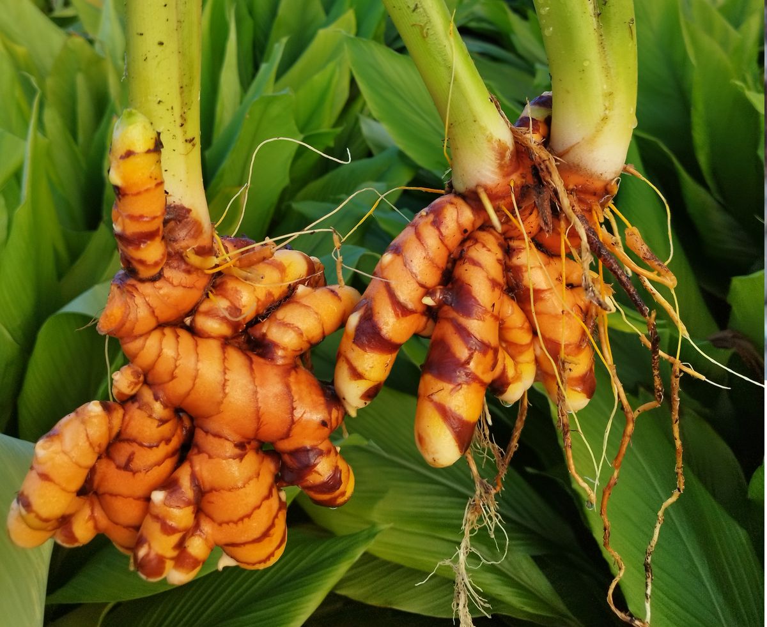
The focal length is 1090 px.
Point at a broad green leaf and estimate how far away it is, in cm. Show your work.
Pixel: (441, 515)
Endpoints: (345, 448), (575, 620)
Apparent span = sqrt((575 - 345)^2 + (620 - 448)^2) = 287 px
Physical span ≈ 14.2 cm
Distance = focal length * physical span / apparent span = 1090 * 14.2 / 287 = 53.9 cm
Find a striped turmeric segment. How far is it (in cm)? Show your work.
Pixel: (461, 352)
Endpoints: (436, 465), (486, 228)
Apparent span = sqrt((486 - 436)^2 + (465 - 228)^2) = 242 px
Physical span ≈ 8.6 cm
Distance = focal length * physical span / apparent span = 1090 * 8.6 / 242 = 38.7 cm
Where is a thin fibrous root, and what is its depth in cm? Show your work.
Pixel: (674, 494)
Endpoints: (647, 623), (679, 363)
Apparent span = sqrt((679 - 647)^2 + (623 - 363)^2) = 262 px
Physical span ≈ 10.1 cm
Distance = focal length * physical span / apparent span = 1090 * 10.1 / 262 = 42.0 cm
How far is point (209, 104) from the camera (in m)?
0.69
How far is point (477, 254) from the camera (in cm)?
39.2
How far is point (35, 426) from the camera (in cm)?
50.2
